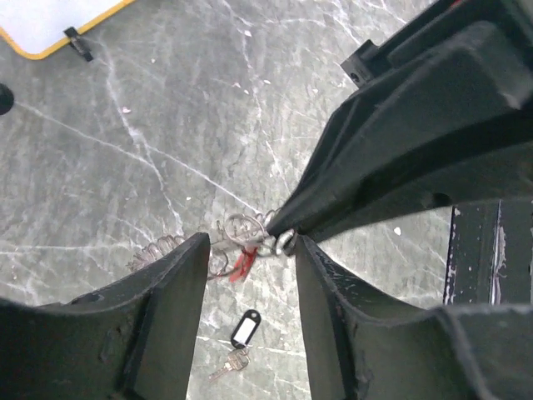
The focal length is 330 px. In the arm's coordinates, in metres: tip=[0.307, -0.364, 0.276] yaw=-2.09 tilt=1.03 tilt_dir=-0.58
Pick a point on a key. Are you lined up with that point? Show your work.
Key: pixel (237, 362)
Where the gripper would land if it went straight down: (265, 244)
Error right in the picture ≈ -0.014 m
Error up in the picture ≈ -0.131 m
Picture right, in the arm's axes = (cos(yaw), sin(yaw)) = (cos(-2.09), sin(-2.09)) = (-0.496, -0.868)
Picture up, in the arm's axes = (-sin(yaw), cos(yaw)) = (0.868, -0.496)
Move = error right * picture right + error up * picture up = -0.014 * (-0.496, -0.868) + (-0.131) * (0.868, -0.496) = (-0.107, 0.077) m
New position = tip + move = (0.307, -0.364) + (-0.107, 0.077) = (0.200, -0.287) m
Length of the move = sqrt((-0.107)^2 + 0.077^2) = 0.132 m
Lined up (within 0.02 m)? 0.132 >= 0.02, so no
